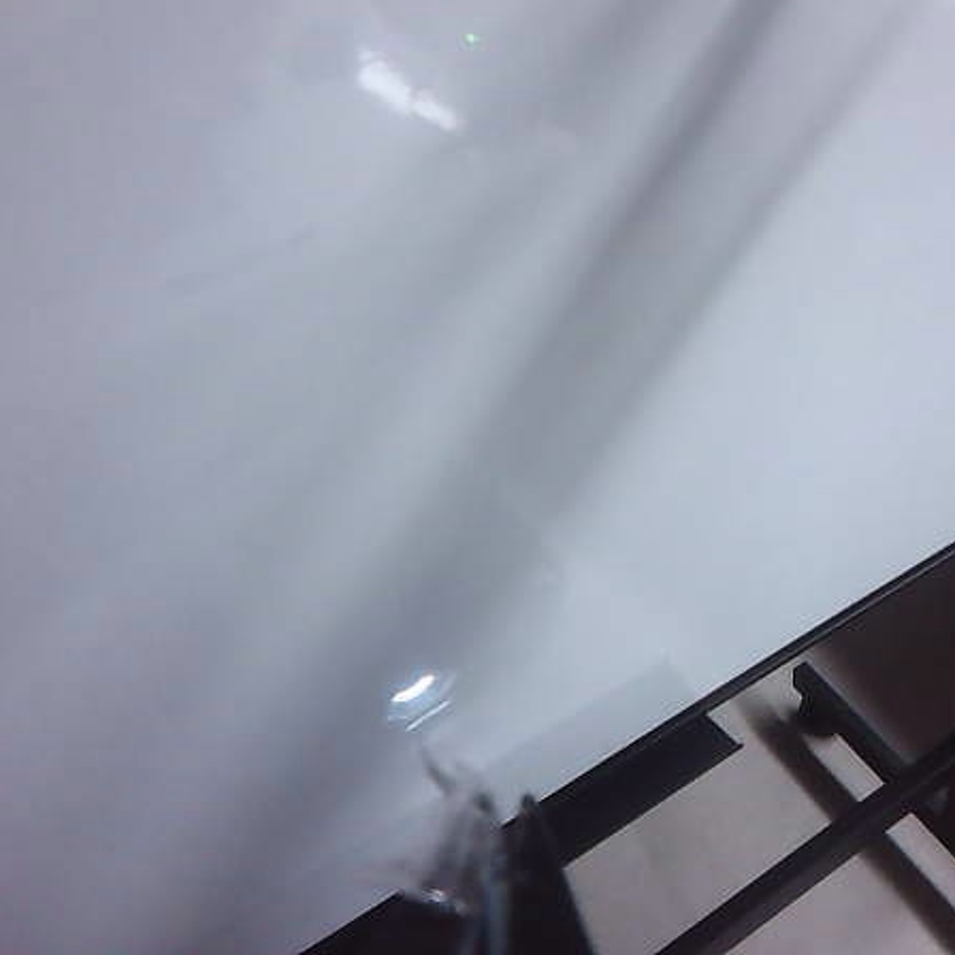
Prompt: How far does the camera sit from the whiteboard at (529, 314) (centimeters)?
Response: 34.8

